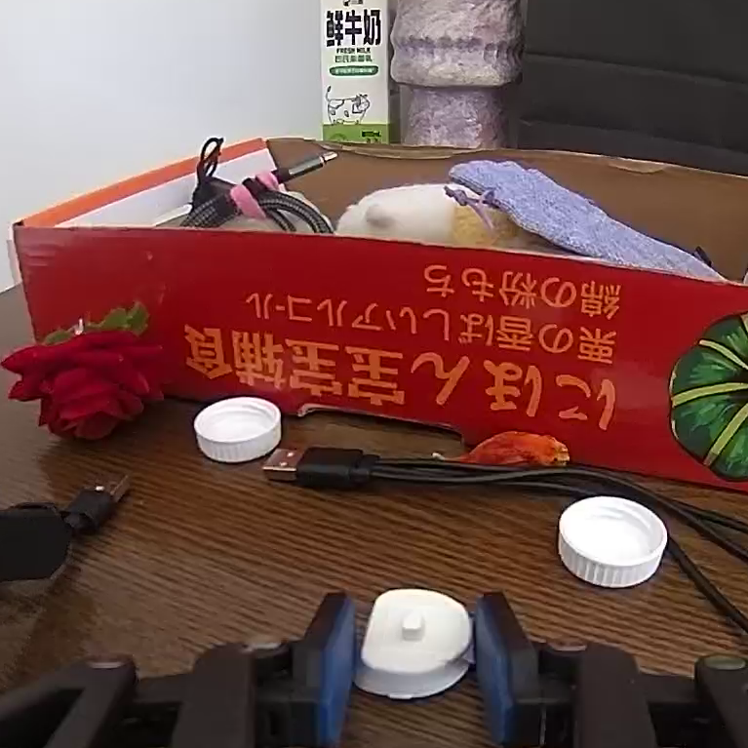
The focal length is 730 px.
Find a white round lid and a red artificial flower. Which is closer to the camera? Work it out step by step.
White round lid: at (415, 633), depth ≈ 14.7 cm
Red artificial flower: at (91, 382), depth ≈ 23.4 cm
Compare the depths: 14.7 < 23.4
Closer: white round lid
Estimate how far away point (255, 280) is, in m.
0.234
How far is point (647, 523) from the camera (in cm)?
19.8
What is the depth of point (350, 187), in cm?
44.3
